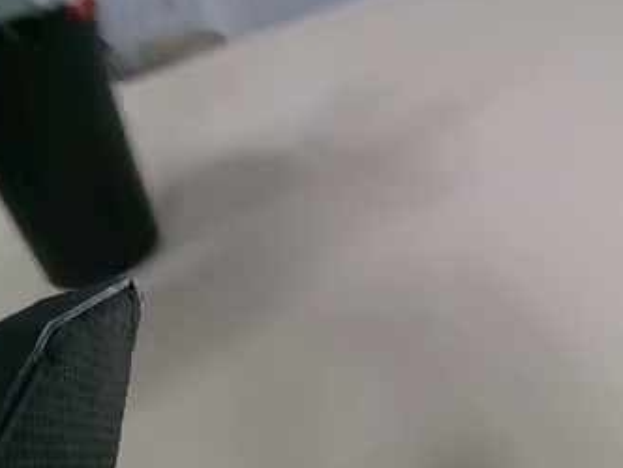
[request] Which of these is closer to the viewer: the point at (100, 361) or the point at (134, 247)?
[reply] The point at (100, 361).
[request] Distance from camera to the point at (92, 89) minus distance to the point at (44, 457): what is it?
[reply] Approximately 0.242 m.
[request] How far away from the viewer does the point at (79, 361) sit?
[reply] Approximately 0.079 m.
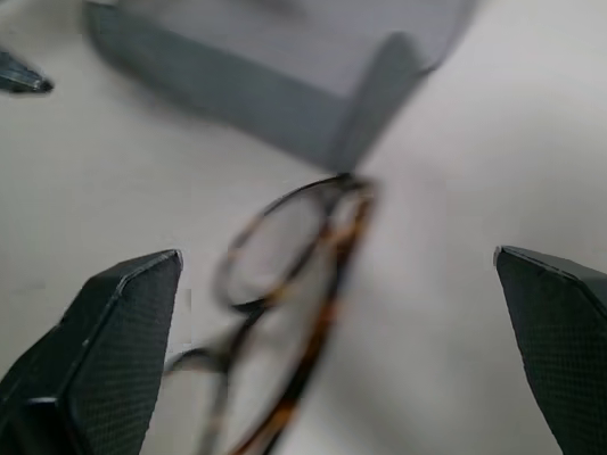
[request] Which of these is closer to the viewer: the point at (92, 284) or the point at (441, 98)?
[reply] The point at (92, 284).
[request] How far away from the viewer does the point at (129, 415) sit?
[reply] Approximately 0.070 m.
